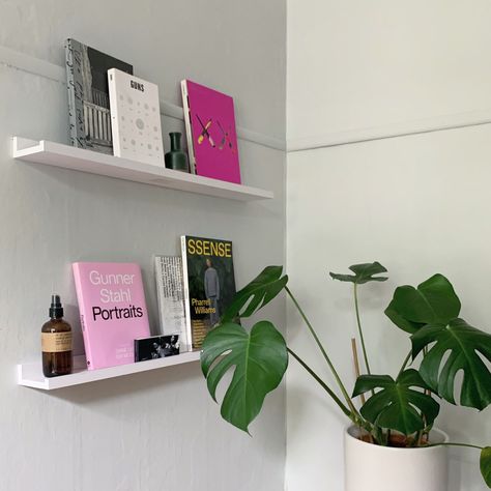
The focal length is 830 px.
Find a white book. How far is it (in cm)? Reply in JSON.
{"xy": [135, 118], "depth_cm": 212.8}
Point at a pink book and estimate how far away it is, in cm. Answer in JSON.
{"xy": [110, 311], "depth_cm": 206.3}
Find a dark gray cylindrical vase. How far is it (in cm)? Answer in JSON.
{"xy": [176, 154], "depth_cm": 225.1}
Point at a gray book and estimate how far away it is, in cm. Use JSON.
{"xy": [90, 95], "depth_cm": 204.3}
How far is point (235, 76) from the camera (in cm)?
264.6
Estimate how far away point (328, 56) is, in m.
2.802
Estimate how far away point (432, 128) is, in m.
2.548
